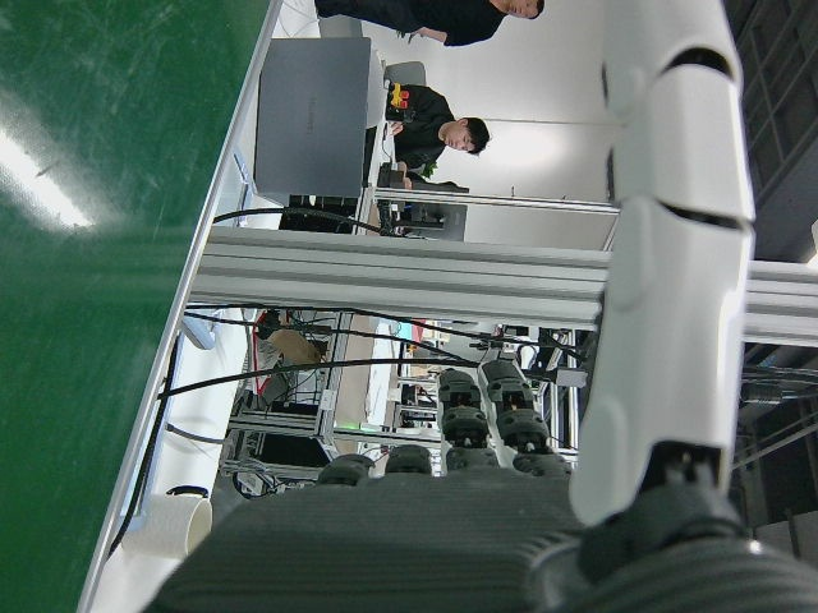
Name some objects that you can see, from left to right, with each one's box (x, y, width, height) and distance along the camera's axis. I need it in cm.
white paper roll: [123, 494, 89, 65]; 81.3 cm
gray laptop: [254, 38, 117, 160]; 118.6 cm

